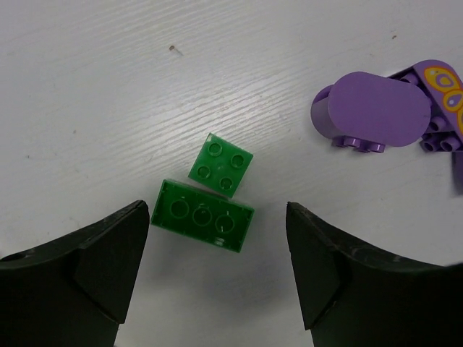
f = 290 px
Operator: If this shot were printed on clear film and looked at from the back, would the green studded plastic brick at (192,212) appear on the left or right of the purple rounded plastic brick at (378,110)?
Robot: right
Operator: Were the green studded plastic brick at (192,212) and the purple rounded plastic brick at (378,110) swapped, would the camera then see the purple rounded plastic brick at (378,110) to the right or left of the green studded plastic brick at (192,212)?
Robot: left
